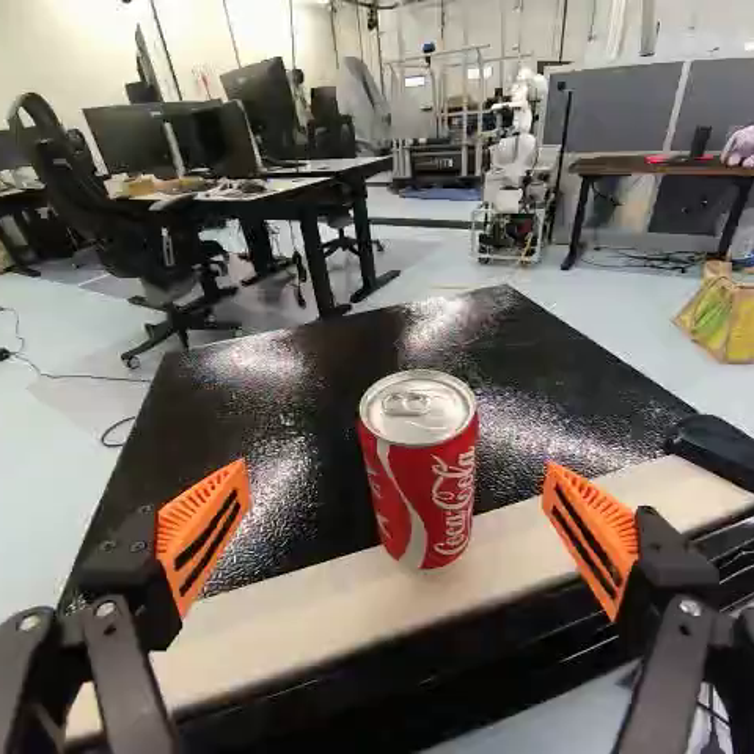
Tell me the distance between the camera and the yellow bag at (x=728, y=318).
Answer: ~163.6 centimetres
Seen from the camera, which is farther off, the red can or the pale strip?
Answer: The pale strip
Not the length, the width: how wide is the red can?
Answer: ~5.2 centimetres
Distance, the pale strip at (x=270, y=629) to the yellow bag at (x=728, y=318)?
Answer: ~215.1 centimetres
